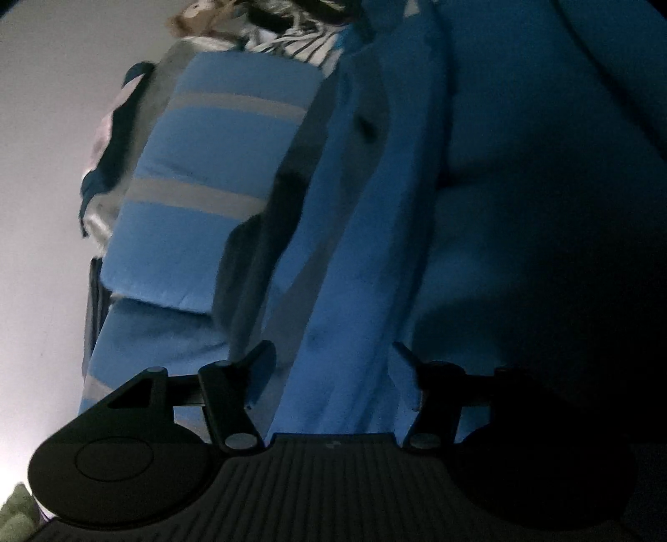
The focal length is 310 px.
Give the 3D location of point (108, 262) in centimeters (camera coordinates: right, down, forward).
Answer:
(-40.5, -3.2, 44.6)

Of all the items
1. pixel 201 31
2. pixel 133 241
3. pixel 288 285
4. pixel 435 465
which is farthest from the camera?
pixel 201 31

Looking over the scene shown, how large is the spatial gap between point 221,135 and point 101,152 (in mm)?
283

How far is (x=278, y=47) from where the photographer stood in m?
0.519

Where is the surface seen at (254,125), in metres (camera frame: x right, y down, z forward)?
(-0.141, -0.271, 0.481)

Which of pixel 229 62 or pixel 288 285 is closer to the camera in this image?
pixel 288 285

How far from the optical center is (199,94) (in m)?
0.478

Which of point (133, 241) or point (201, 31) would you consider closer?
point (133, 241)

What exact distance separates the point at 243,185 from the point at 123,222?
233 mm

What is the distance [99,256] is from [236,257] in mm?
404

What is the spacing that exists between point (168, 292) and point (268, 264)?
211 mm

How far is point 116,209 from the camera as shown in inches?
20.42

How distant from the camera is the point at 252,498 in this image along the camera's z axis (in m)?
0.044

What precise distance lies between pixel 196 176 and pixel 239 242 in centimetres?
18.7

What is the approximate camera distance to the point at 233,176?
465 millimetres

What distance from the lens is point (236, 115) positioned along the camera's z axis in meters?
0.479

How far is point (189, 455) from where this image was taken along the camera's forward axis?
0.171 feet

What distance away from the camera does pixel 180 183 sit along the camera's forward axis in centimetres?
45.3

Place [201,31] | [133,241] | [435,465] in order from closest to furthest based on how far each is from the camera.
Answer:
[435,465]
[133,241]
[201,31]

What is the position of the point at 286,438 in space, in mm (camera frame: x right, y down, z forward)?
(-11, 35, 61)

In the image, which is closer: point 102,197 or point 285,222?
point 285,222

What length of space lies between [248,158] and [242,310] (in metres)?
0.265

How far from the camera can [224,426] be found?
0.213 feet
